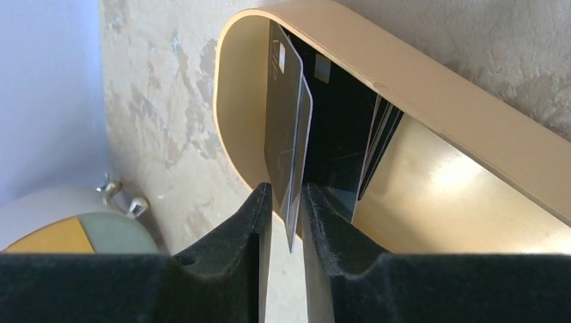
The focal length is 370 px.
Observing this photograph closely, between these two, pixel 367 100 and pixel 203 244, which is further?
pixel 367 100

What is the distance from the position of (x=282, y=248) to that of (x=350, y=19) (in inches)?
8.01

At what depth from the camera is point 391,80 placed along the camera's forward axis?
0.388 ft

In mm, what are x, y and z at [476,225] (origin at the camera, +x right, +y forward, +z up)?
(82, 159, -28)

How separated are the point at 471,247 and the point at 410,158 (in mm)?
47

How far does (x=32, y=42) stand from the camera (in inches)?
16.05

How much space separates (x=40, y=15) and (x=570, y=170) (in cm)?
47.0

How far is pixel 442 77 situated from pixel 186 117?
253 mm

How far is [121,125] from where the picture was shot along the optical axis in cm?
50.2

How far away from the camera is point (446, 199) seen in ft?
0.541

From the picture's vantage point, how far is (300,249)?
0.930 feet

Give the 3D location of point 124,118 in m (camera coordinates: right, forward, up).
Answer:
(-0.208, 0.480, 0.055)

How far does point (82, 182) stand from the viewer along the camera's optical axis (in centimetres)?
69.8

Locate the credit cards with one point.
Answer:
[284,129]

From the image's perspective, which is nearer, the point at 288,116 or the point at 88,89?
the point at 288,116

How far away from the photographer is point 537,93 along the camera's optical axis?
122mm

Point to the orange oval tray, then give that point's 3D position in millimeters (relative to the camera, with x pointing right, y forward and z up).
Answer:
[452, 112], at (51, 113, 15)

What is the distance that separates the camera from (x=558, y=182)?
0.099m

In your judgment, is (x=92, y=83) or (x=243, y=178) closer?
(x=243, y=178)
